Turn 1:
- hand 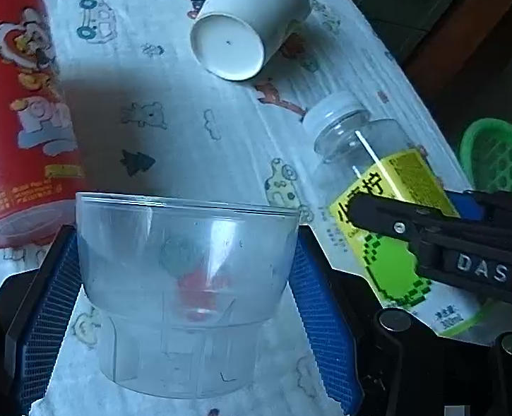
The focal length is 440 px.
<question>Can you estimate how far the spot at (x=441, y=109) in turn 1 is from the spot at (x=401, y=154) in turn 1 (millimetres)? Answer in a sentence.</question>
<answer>They're about 1268 mm apart.</answer>
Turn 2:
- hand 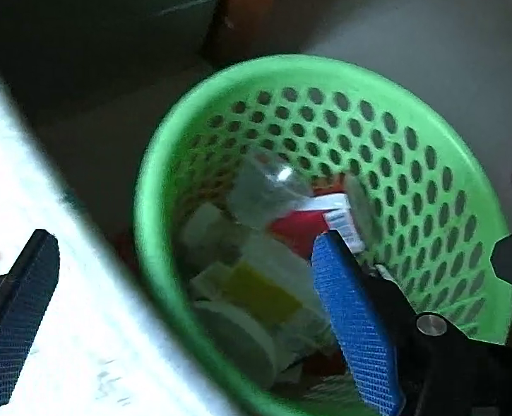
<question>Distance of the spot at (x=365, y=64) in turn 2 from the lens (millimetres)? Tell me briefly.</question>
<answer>Close to 1576 mm.</answer>
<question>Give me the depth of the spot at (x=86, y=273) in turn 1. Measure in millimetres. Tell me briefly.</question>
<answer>Roughly 102 mm.</answer>
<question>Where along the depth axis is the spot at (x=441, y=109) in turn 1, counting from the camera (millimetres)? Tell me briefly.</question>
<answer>About 1343 mm.</answer>
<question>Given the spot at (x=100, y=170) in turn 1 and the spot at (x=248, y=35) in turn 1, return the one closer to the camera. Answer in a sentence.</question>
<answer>The spot at (x=100, y=170) in turn 1 is closer.</answer>
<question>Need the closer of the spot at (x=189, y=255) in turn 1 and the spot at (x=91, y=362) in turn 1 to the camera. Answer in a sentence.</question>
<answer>The spot at (x=189, y=255) in turn 1 is in front.</answer>
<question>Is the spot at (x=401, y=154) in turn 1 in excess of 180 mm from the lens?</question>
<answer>Yep.</answer>
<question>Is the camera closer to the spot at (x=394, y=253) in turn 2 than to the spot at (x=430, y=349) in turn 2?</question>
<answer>Nope.</answer>
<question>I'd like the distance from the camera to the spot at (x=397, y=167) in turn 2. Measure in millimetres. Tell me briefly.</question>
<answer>Close to 378 mm.</answer>
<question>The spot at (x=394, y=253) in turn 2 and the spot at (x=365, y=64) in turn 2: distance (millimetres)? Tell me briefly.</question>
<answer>~1336 mm</answer>
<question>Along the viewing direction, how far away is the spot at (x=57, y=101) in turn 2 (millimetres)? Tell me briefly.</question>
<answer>Roughly 967 mm from the viewpoint.</answer>
